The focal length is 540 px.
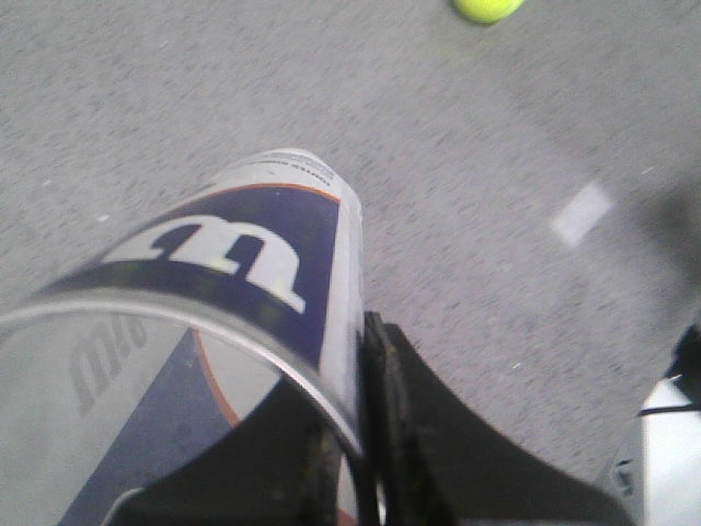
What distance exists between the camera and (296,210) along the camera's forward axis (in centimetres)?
14.1

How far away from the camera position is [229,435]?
0.076m

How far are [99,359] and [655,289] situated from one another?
0.422 m

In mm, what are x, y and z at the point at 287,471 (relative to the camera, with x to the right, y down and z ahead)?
(-7, 27, 63)

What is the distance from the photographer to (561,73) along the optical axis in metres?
0.492

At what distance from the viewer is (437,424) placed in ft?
0.243

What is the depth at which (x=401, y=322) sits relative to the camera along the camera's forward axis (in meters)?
0.362

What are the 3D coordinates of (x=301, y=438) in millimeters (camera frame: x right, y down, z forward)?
(-7, 26, 72)

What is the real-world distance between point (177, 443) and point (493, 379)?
0.260 metres

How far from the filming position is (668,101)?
0.521m

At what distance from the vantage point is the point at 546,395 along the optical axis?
1.228ft

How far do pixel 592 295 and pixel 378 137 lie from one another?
0.202 metres

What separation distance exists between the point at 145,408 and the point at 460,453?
11.8cm

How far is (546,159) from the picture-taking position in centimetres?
45.0

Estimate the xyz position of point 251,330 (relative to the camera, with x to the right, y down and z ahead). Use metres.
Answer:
(-0.016, 0.014, 0.088)

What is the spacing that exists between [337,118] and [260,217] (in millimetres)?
287

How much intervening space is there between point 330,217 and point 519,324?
0.898ft

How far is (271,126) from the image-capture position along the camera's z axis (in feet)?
1.254

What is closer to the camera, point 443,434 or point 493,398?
point 443,434

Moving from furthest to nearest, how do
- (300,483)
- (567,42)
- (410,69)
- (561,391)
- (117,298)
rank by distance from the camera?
1. (567,42)
2. (410,69)
3. (561,391)
4. (117,298)
5. (300,483)

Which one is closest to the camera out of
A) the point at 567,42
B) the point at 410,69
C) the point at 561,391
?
the point at 561,391

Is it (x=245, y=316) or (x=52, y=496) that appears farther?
(x=52, y=496)
